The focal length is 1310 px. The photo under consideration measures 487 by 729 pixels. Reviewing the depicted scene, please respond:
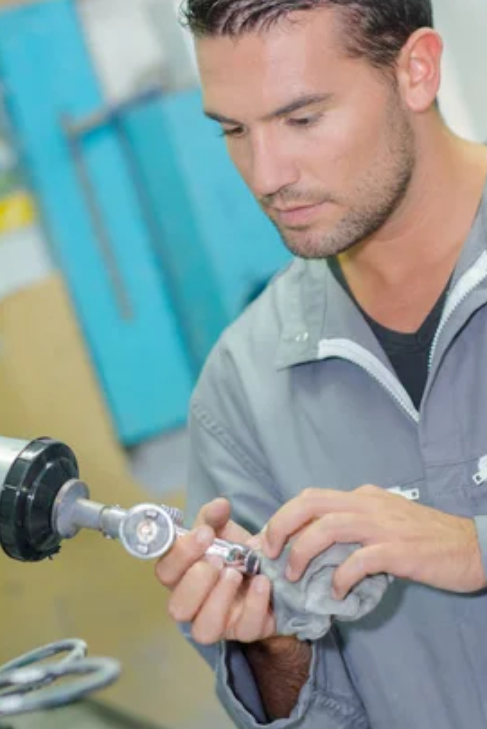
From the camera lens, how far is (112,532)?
0.96 metres

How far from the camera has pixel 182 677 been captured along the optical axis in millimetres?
2619

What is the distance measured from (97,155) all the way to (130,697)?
3.88ft

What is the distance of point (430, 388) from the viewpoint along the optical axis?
3.97 ft

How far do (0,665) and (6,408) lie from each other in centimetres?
94

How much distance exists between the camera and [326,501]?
3.41 feet

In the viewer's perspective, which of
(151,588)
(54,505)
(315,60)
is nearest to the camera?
(54,505)

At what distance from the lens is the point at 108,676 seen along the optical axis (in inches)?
41.0

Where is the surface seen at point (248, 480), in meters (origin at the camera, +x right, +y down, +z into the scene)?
(0.01, 0.12, 1.31)

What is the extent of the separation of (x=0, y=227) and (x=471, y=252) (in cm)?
185

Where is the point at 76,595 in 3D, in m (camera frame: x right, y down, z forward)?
(-0.33, 0.45, 2.56)

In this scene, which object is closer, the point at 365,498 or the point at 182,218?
the point at 365,498

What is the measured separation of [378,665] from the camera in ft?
4.07

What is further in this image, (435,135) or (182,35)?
(182,35)

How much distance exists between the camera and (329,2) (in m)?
1.22

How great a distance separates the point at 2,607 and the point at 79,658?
1.34 m

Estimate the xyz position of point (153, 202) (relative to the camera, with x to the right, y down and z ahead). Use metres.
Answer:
(-0.20, -0.36, 2.91)

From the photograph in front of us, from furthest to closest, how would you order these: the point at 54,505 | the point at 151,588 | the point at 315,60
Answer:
the point at 151,588 → the point at 315,60 → the point at 54,505

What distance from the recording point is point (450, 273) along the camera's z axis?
1.31 metres

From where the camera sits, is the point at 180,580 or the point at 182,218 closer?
the point at 180,580

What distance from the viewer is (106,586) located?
2582mm

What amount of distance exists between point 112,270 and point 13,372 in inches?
19.0

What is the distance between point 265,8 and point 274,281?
0.35 metres
